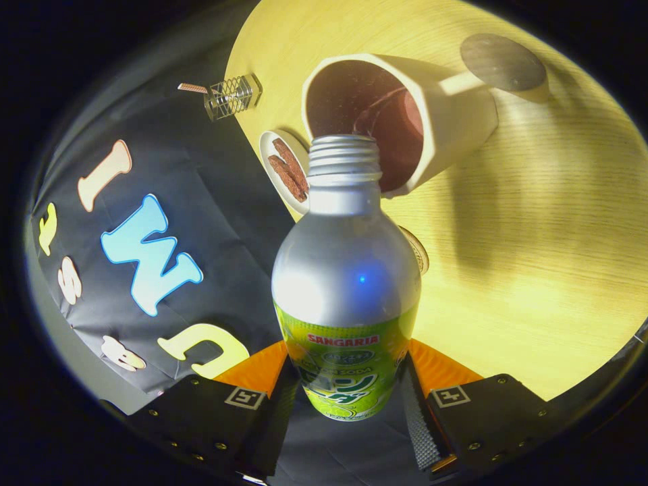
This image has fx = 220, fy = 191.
Comparing the small plate @ (x=283, y=170) and the bottle @ (x=346, y=283), the more distant object is the small plate.
In camera coordinates, the table @ (x=538, y=270) has a depth of 5.7 inches.
Relative to the camera, the point at (x=293, y=371) sits at a depth of 4.3 inches.
